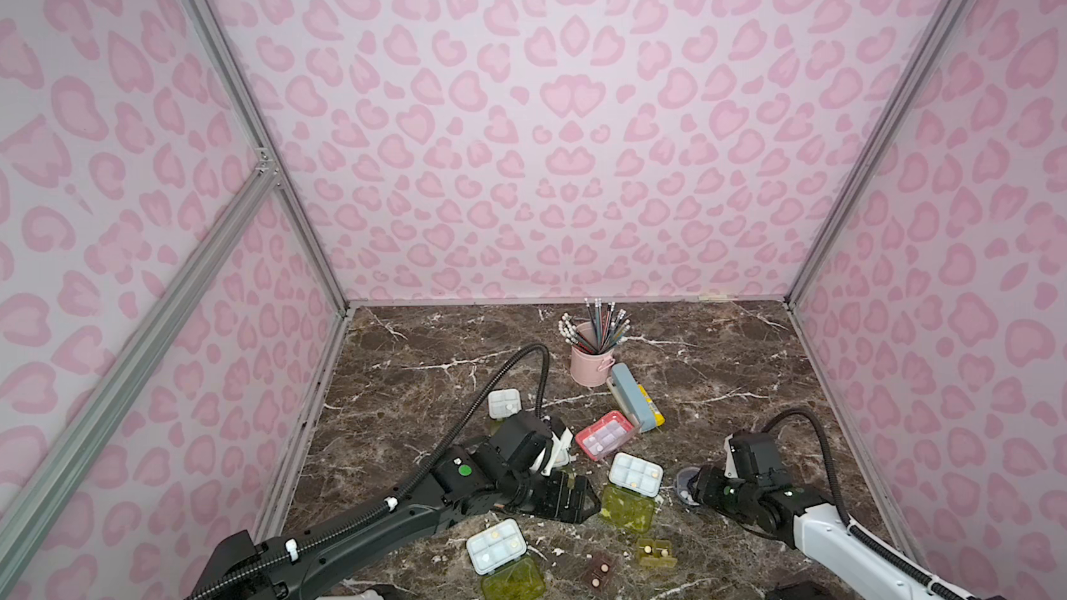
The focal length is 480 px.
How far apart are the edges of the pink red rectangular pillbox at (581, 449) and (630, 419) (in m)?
0.121
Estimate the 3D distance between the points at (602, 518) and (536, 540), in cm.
12.8
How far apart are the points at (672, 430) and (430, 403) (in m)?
0.523
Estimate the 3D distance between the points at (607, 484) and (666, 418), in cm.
19.4
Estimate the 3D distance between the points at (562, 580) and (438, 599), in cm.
21.2
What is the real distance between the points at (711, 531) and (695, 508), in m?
0.047
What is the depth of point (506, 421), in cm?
60.2
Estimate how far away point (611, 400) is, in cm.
104.4
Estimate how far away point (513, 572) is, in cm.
81.9
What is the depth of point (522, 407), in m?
1.024
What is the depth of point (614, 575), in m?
0.816
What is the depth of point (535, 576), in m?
0.817
